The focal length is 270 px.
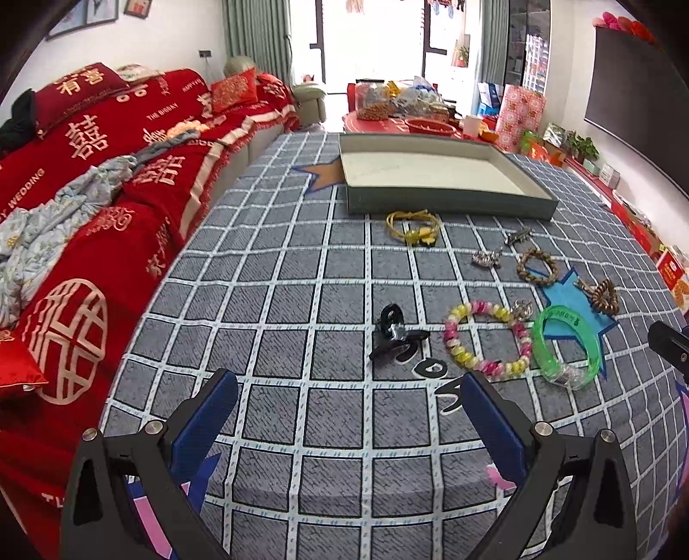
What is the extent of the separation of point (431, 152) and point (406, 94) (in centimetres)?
104.5

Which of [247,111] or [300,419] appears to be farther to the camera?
[247,111]

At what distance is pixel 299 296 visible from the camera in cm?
20.5

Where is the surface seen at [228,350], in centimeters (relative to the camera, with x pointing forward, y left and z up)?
(17.5, 8.5, -4.0)

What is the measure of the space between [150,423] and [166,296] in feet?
0.59

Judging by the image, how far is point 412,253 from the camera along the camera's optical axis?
23.4cm

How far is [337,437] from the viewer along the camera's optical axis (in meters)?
0.14

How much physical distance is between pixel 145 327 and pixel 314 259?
0.541ft

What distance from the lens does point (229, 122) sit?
1.16 meters

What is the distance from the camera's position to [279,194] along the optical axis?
12.43 inches

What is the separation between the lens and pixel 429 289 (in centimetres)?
20.6

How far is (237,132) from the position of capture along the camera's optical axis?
3.638 feet

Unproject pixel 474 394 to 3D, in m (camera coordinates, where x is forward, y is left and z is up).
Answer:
(0.089, -0.049, -0.038)

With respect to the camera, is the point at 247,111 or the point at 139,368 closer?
the point at 139,368

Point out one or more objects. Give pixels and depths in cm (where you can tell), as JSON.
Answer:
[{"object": "red-covered sofa", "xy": [54, 161]}, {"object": "brown bead bracelet", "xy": [603, 295]}, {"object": "yellow band", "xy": [414, 224]}, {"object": "empty grey tray", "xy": [444, 205], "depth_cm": 26.8}, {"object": "woven ring", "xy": [537, 267]}, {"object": "black clip", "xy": [390, 330], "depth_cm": 17.3}]

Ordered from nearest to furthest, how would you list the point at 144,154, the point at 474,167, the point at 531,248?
the point at 531,248 → the point at 474,167 → the point at 144,154

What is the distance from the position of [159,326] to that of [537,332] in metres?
0.30

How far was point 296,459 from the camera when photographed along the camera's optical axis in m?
0.13
